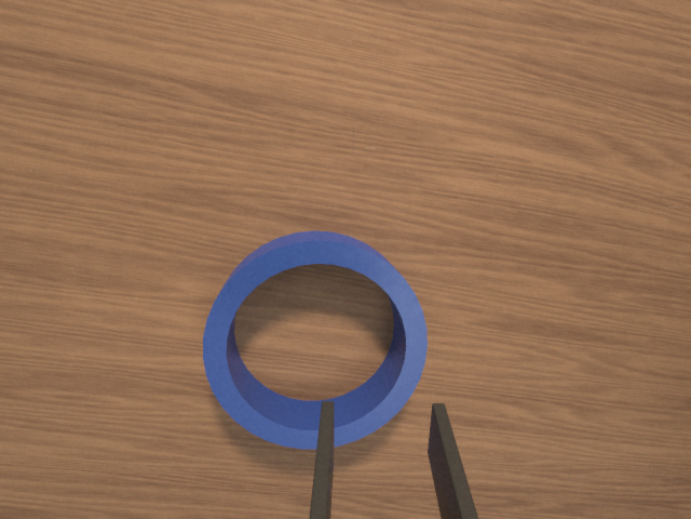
Query: Of the spot at [265, 333] and the spot at [122, 112], which lies nearer to the camera?
Result: The spot at [122, 112].
Query: How far off is the spot at [443, 176] from whoever took this picture?
Result: 19.4 centimetres.
Query: Depth estimate for the spot at [251, 321], please.
Result: 19.9 centimetres.
Query: Which object lies further away from the lens, the spot at [156, 102] or the spot at [204, 420]?
Result: The spot at [204, 420].
Query: depth of the spot at [533, 3]
Result: 18.1 centimetres.
